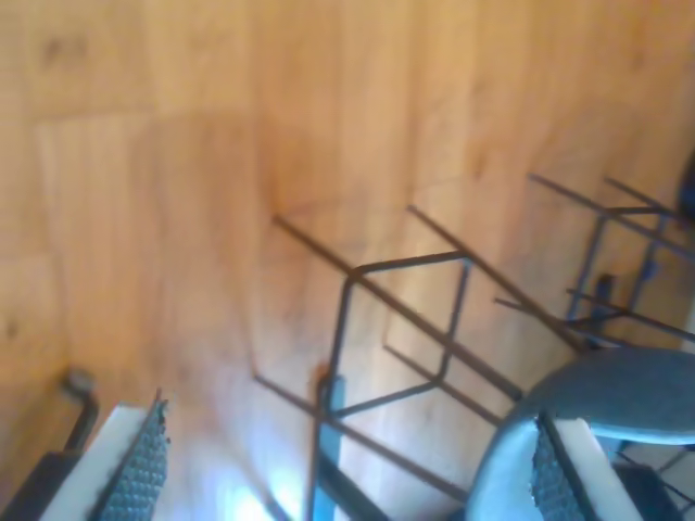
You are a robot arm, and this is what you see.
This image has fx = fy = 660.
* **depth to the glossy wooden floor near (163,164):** 22.0 inches
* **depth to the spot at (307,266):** 27.9 inches
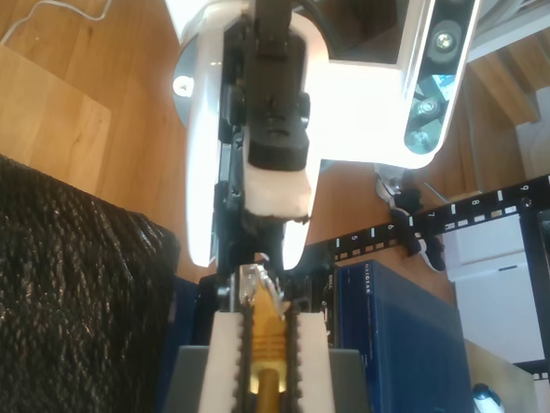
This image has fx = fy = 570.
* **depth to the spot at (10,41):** 61.6 inches
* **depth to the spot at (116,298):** 22.6 inches
